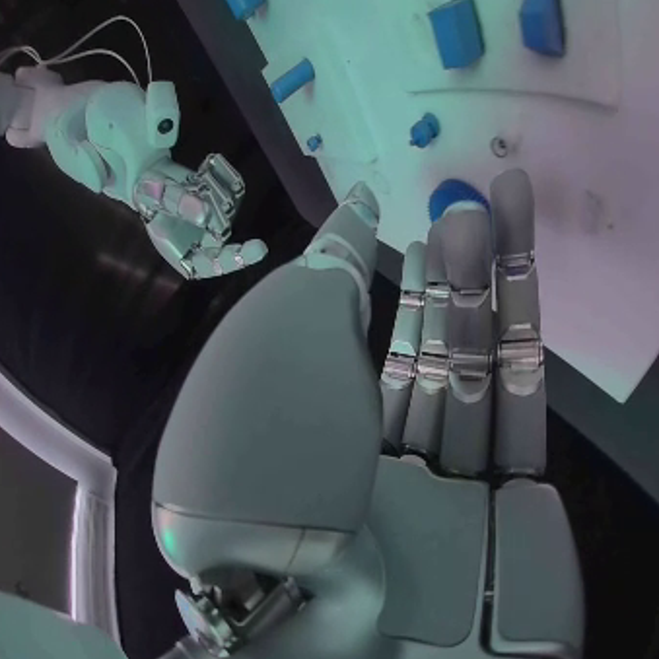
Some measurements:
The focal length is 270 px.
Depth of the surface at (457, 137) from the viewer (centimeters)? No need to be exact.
approximately 12 centimeters
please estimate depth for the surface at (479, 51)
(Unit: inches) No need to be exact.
approximately 3 inches
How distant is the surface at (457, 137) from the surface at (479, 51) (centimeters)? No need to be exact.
approximately 5 centimeters
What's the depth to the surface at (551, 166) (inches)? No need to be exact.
approximately 3 inches
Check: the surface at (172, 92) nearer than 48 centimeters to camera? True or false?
true
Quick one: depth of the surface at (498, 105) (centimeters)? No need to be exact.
approximately 9 centimeters
